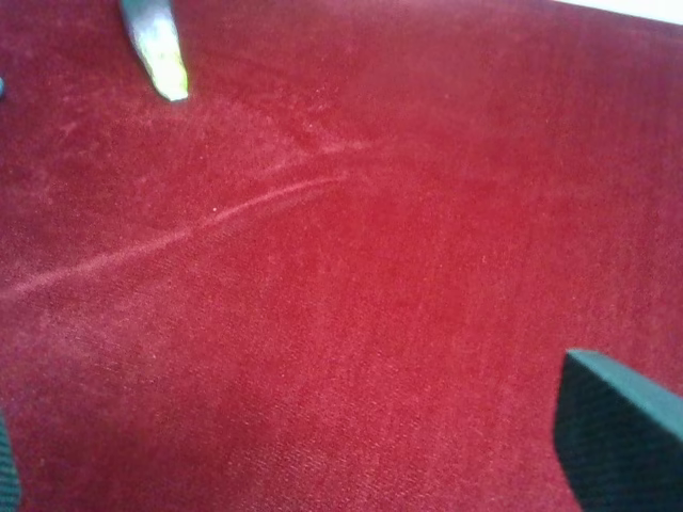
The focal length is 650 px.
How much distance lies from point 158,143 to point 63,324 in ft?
0.54

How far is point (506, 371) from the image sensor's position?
1.331 feet

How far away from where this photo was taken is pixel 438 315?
0.43 metres

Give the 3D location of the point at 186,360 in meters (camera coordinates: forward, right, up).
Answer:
(0.401, -0.099, -0.055)

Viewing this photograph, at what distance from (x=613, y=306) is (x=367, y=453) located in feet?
0.64

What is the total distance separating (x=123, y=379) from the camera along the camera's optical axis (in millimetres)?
393

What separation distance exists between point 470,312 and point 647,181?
0.19 meters

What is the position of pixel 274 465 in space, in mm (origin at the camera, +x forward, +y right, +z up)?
(366, -41, -109)

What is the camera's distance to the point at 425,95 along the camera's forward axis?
21.64 inches

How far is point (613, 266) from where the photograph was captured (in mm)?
456

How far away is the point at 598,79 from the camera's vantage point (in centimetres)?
56.9

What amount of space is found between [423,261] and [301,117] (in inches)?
6.57

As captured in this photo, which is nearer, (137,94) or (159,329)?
(159,329)

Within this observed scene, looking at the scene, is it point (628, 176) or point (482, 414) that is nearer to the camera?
point (482, 414)

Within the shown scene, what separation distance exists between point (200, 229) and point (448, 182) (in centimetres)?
18.6

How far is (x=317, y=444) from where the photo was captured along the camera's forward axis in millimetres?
374

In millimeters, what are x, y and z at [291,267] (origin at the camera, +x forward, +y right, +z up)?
(443, -38, 2)

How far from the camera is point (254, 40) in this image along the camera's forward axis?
0.58 meters

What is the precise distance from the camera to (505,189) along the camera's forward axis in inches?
19.38

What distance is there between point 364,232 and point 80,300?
0.634 feet

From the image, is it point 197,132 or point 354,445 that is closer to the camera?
point 354,445
